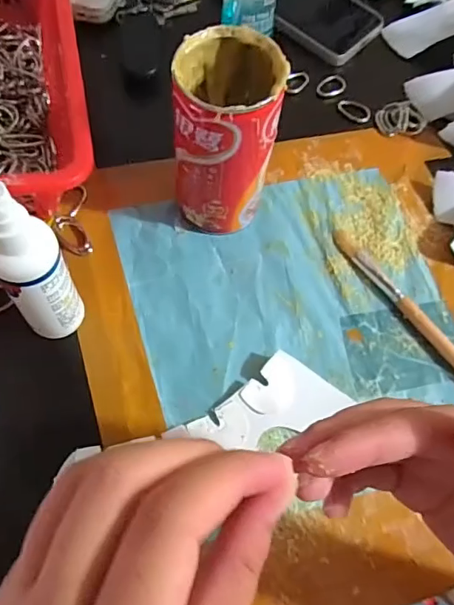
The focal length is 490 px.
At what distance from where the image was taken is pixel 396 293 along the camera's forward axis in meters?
0.350

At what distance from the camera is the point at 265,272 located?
14.19 inches

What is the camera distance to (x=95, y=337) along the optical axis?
1.080ft

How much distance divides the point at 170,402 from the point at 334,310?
5.28 inches

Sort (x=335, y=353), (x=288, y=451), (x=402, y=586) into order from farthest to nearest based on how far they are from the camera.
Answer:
(x=335, y=353) → (x=402, y=586) → (x=288, y=451)

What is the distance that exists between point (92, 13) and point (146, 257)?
246 mm

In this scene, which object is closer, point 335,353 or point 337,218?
point 335,353

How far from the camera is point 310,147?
1.371ft

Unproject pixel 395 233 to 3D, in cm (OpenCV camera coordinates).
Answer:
(12.9, -5.2, 38.1)

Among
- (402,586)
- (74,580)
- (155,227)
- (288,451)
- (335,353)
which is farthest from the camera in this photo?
(155,227)

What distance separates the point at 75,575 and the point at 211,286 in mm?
249

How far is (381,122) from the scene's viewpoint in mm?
431

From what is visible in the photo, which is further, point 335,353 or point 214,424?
point 335,353

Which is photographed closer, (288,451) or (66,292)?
(288,451)

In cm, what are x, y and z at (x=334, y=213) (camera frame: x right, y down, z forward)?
(8.3, -6.8, 38.6)

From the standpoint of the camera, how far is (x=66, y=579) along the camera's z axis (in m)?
0.117

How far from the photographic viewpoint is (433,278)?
0.366 meters

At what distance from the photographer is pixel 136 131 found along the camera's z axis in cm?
44.0

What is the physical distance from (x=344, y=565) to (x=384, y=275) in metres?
0.196

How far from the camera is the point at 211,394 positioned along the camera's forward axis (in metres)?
0.316

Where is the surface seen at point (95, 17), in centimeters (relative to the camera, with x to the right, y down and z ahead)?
(-11.8, -25.3, 45.0)

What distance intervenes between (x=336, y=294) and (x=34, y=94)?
0.925ft

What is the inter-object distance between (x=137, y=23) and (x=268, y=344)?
0.325 meters
